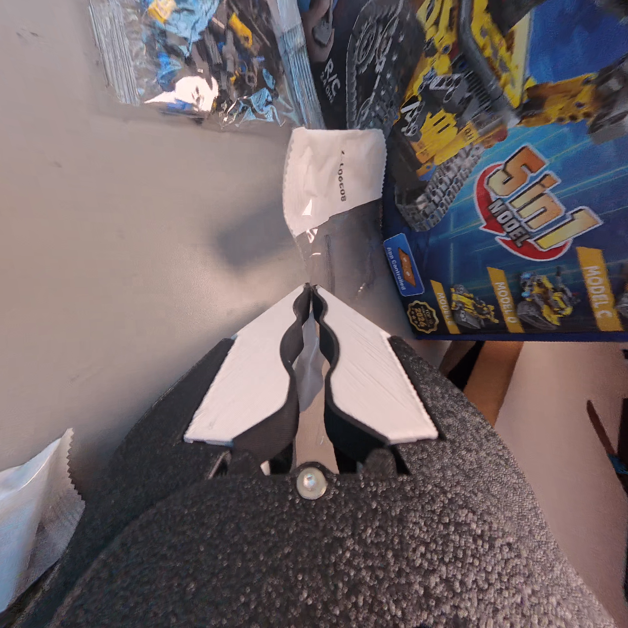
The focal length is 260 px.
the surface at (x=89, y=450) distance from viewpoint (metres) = 0.123
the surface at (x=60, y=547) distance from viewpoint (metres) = 0.104
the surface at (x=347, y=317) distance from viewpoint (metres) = 0.107
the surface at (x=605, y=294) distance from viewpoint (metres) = 0.131
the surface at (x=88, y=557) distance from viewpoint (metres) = 0.045
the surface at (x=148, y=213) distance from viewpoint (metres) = 0.147
